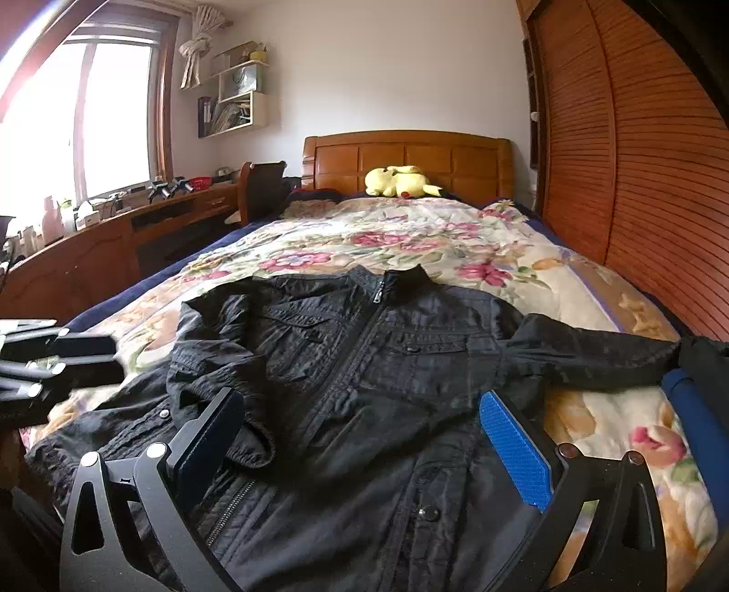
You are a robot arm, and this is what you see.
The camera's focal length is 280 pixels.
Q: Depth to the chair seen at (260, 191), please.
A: 1.37 m
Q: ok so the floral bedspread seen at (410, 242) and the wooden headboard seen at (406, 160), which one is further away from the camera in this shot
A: The wooden headboard
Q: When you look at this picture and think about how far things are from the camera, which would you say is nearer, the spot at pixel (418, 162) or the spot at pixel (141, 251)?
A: The spot at pixel (141, 251)
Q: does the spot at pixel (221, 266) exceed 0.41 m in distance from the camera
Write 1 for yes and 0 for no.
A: 1
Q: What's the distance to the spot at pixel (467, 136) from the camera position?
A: 1.48 m
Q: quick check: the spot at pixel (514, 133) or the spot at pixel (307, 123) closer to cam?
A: The spot at pixel (514, 133)
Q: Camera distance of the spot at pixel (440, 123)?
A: 1.51 m
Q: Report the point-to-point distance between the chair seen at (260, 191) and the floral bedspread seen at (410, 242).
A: 0.89 m
